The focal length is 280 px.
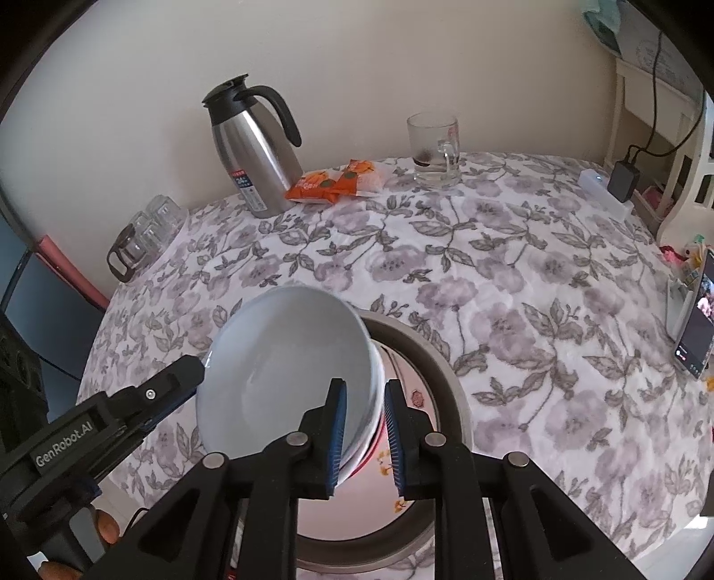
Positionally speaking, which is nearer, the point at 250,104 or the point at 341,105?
the point at 250,104

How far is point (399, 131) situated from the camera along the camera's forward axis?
1.504 ft

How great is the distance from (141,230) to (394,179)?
0.593 m

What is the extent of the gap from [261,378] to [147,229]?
59.6 centimetres

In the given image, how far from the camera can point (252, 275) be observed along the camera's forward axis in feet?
1.324

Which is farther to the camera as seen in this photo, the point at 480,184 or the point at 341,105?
the point at 341,105

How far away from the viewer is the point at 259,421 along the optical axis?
0.475ft

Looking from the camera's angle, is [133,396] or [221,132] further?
[221,132]

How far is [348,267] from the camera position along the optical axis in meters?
0.360

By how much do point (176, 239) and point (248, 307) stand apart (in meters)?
0.570

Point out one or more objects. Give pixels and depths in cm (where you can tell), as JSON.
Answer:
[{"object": "big grey-rimmed plate", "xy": [433, 357], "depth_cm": 20.9}, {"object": "glass mug", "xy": [435, 147]}, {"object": "pale blue bowl", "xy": [286, 370], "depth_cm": 15.7}, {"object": "phone", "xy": [696, 330]}, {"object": "steel jug", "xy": [255, 147], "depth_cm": 36.5}]

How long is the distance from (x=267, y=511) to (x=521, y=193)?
18.95 inches

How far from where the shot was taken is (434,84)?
362mm

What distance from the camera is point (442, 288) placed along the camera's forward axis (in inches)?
12.14

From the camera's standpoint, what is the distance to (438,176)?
388mm

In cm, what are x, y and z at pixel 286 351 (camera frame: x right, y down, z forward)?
(-4.6, 2.3, 16.1)

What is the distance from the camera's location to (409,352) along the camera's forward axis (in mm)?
218

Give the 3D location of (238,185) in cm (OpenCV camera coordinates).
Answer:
(-22.1, -23.1, 41.6)
